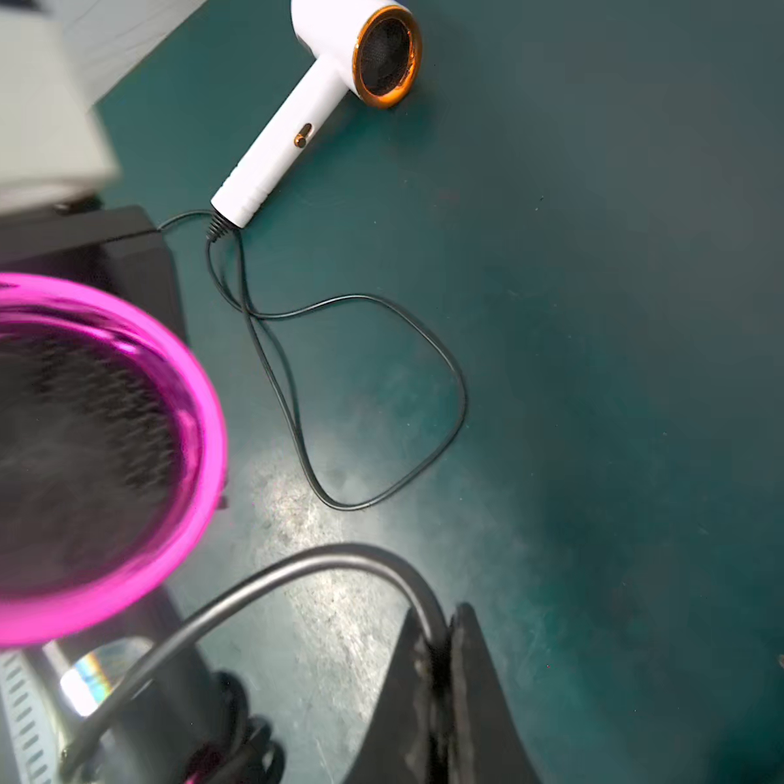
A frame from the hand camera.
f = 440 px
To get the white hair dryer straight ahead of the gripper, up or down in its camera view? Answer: up
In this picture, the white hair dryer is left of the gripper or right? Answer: left
